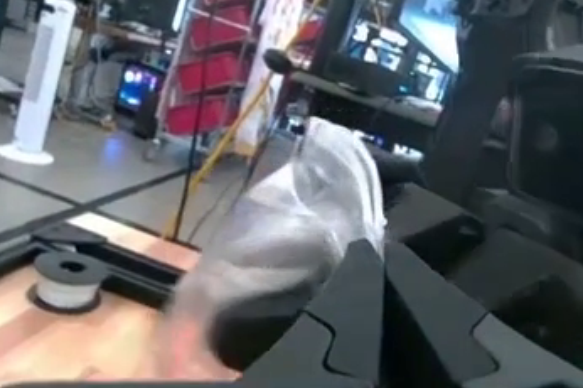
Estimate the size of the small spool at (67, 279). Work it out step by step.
Actual span ≈ 6.0 cm
Endpoints: (61, 312), (73, 254)
Span in pixels = √((73 − 61)² + (312 − 254)²) = 59 px
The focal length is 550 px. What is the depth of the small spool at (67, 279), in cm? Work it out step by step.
Distance = focal length × actual span ÷ span in pixels = 550 × 6.0 ÷ 59 = 55.9 cm
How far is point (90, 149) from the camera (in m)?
3.869
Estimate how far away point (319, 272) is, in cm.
11.7
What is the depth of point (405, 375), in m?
0.079
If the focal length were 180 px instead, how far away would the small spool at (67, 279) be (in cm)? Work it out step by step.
Distance = focal length × actual span ÷ span in pixels = 180 × 6.0 ÷ 59 = 18.3 cm
